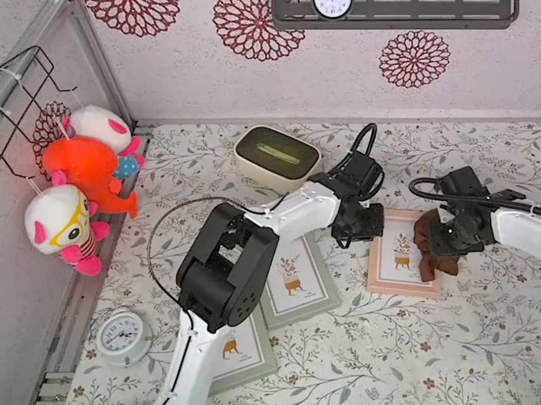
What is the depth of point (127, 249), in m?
1.014
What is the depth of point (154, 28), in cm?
106.8
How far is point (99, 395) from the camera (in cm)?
82.0
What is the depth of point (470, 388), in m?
0.829
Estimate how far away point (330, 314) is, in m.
0.912
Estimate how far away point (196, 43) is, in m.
1.100
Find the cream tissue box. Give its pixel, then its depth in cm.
(266, 159), 107.9 cm
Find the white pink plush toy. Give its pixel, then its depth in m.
(100, 124), 0.958 m
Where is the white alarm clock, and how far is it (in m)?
(125, 336), 0.846 m
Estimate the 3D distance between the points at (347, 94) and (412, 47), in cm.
20.5
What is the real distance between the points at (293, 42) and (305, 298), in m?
0.575
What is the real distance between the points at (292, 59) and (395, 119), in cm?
32.3
